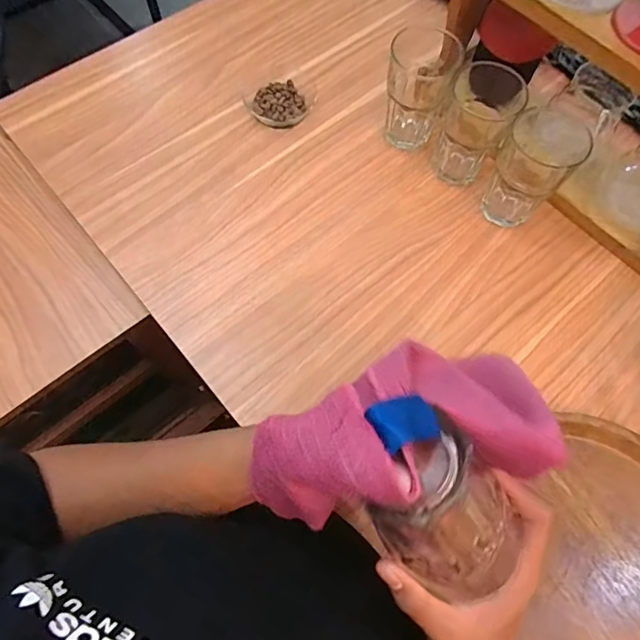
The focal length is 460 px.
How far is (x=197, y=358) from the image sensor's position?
0.511 metres

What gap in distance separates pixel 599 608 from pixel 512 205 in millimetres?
446

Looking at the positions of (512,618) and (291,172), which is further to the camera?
(291,172)

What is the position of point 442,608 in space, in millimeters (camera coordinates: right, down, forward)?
(74, 175, 276)

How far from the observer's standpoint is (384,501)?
211 mm

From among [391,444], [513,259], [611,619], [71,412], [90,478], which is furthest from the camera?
[71,412]

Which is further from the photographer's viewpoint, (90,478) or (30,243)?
(30,243)

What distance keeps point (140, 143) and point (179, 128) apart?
0.189 ft

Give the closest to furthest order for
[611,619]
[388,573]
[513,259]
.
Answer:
[388,573], [611,619], [513,259]

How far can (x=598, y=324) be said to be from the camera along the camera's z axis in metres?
0.551

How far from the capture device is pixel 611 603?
1.427 feet

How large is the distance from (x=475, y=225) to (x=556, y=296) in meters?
0.134

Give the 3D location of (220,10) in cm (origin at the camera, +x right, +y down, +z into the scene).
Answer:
(-15.5, -48.3, 71.0)

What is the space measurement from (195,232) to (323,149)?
21.3cm

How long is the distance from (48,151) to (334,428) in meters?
0.595

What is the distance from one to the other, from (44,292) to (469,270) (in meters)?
0.538

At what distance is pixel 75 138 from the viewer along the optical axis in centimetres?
61.5

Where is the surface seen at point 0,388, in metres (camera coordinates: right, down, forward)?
(-0.368, 0.079, 0.525)

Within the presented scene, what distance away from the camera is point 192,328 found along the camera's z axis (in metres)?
0.526

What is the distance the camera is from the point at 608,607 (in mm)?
434

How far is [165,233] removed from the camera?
0.577m

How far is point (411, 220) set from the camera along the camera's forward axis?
59.1 centimetres
